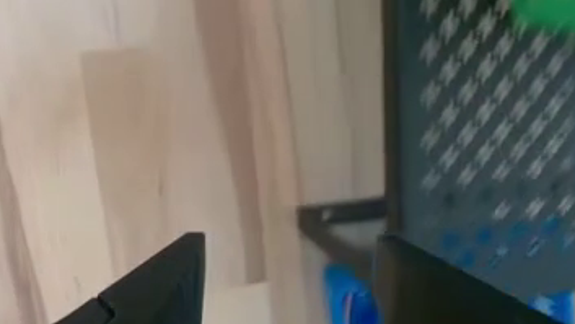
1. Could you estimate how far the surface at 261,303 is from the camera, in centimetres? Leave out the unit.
33.8
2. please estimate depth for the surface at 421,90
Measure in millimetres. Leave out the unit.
195
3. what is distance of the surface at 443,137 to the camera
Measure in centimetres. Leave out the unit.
20.0
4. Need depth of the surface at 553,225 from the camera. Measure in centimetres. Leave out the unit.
21.9
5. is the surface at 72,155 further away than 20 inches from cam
no
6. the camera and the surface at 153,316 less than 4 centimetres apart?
no
